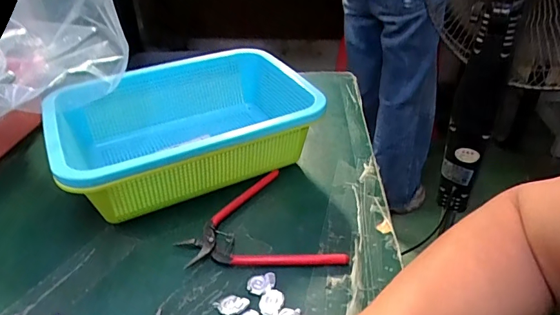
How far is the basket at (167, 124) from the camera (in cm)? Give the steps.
Opposite edges: (49, 167), (326, 97)
True size parallel to the image plane ≈ 31.5 cm
Size in the image = √((326 - 49)² + (167 - 97)²) = 286 px
Focal length ≈ 430 px
Distance = focal length · true size / size in the image = 430 · 31.5 / 286 = 47.4 cm
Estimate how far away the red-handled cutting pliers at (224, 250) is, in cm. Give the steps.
Opposite edges: (185, 265), (348, 264)
True size parallel to the image plane ≈ 15.1 cm
Size in the image = √((348 - 185)² + (265 - 264)²) = 163 px
Distance = focal length · true size / size in the image = 430 · 15.1 / 163 = 39.8 cm
